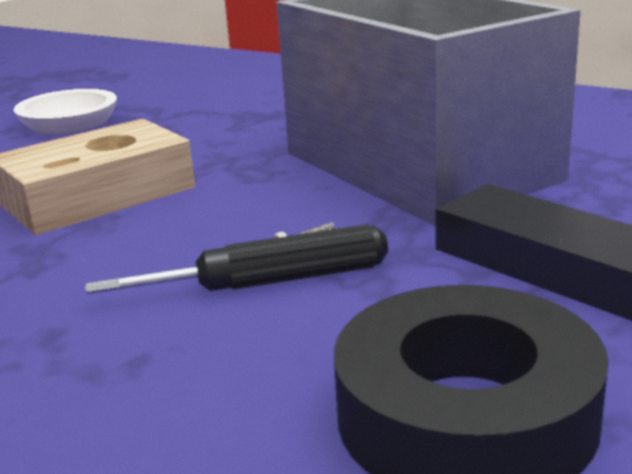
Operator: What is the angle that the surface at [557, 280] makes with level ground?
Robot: 90°.
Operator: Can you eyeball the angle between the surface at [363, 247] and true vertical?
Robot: 22°.
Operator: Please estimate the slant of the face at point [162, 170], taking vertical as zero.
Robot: 0°.
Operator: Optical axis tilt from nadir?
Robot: 65°.
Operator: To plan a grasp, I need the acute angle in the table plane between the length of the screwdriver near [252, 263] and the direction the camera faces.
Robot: 79°.
